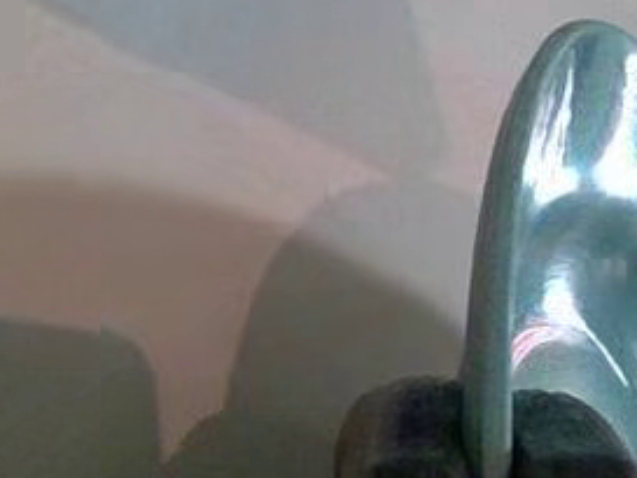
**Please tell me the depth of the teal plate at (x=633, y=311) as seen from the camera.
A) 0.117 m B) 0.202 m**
B)

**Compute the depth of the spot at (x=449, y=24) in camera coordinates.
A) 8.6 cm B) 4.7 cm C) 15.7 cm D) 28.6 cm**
D)

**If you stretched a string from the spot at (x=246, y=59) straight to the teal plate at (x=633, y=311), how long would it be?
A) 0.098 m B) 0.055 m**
A)

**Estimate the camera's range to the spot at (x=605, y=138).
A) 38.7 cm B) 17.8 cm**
B)

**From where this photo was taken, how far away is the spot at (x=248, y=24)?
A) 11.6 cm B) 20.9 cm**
B)

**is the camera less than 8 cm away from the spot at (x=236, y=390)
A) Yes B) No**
B)

